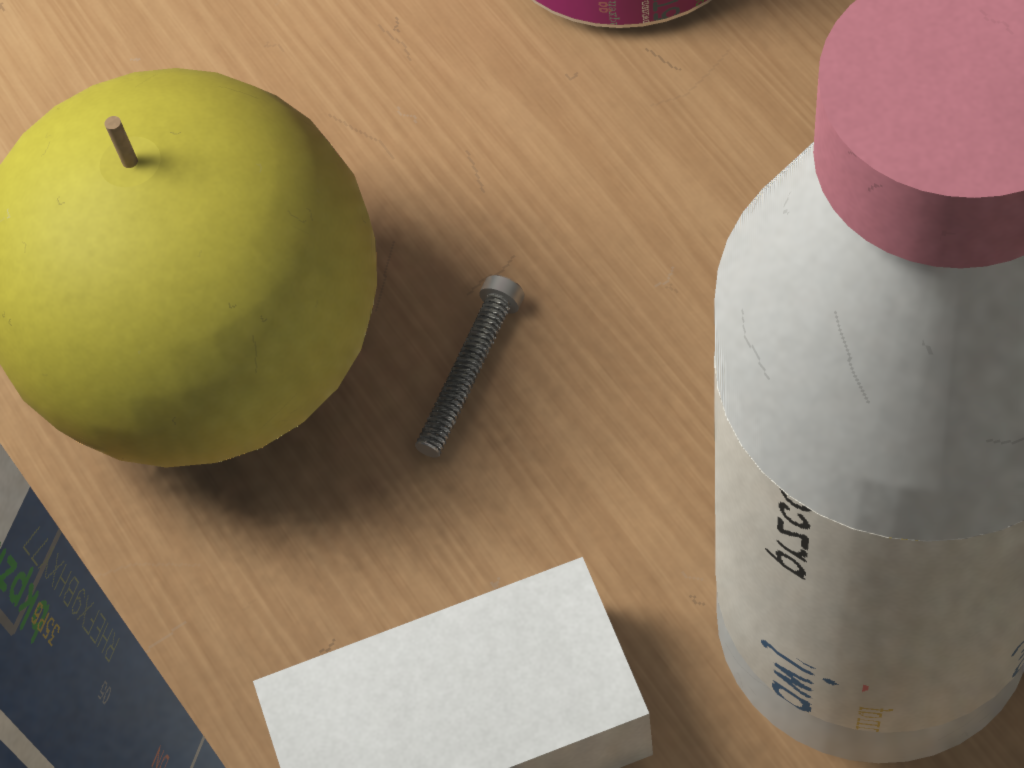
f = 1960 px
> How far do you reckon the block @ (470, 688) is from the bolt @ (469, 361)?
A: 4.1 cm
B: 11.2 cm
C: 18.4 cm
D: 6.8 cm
D: 6.8 cm
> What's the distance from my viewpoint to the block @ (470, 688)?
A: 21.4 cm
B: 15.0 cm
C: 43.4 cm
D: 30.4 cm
D: 30.4 cm
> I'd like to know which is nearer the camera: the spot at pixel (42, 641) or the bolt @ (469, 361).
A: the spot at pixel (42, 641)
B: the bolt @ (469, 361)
A: the spot at pixel (42, 641)
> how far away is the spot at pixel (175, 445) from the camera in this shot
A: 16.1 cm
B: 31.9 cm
B: 31.9 cm
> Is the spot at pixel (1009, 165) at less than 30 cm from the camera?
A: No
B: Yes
B: Yes
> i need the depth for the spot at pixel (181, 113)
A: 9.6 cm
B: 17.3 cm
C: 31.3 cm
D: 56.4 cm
C: 31.3 cm
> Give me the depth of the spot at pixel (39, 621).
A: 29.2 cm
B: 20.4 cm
B: 20.4 cm
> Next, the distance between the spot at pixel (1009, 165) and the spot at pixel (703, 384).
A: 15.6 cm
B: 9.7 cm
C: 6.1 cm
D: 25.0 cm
A: 15.6 cm
